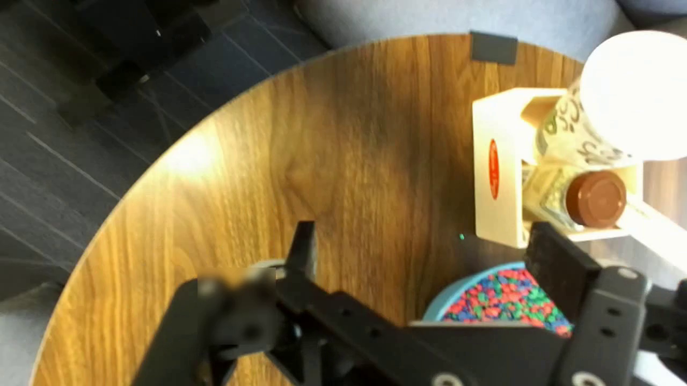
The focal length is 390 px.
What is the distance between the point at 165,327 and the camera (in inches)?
3.62

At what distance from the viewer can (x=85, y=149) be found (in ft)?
4.066

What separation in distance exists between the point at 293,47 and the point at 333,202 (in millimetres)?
1180

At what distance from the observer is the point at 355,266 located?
0.354 metres

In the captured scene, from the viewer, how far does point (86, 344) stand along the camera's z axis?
0.995 feet

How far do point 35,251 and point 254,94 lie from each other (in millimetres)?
1306

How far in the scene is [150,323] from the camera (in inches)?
12.35

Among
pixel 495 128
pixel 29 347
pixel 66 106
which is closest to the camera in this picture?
pixel 495 128

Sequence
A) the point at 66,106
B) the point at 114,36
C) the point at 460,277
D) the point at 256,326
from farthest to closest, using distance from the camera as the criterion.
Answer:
the point at 66,106, the point at 114,36, the point at 460,277, the point at 256,326

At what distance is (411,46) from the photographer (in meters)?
0.355

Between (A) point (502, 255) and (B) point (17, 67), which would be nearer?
(A) point (502, 255)

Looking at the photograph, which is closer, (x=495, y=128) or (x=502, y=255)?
(x=495, y=128)

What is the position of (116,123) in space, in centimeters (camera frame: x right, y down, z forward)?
(-73.0, -22.7, 125.4)

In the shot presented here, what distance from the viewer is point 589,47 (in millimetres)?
1199

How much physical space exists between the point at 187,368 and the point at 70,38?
1.481 meters

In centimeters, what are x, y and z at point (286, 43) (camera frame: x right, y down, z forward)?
(-21.0, -53.0, 138.0)

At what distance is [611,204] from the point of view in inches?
11.24

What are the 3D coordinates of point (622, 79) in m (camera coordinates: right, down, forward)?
(0.179, -0.075, 0.256)

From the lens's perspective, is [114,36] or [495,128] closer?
[495,128]

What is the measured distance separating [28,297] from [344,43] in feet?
3.743

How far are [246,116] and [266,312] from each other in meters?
0.240

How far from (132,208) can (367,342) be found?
0.282 metres

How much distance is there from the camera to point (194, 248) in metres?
0.318
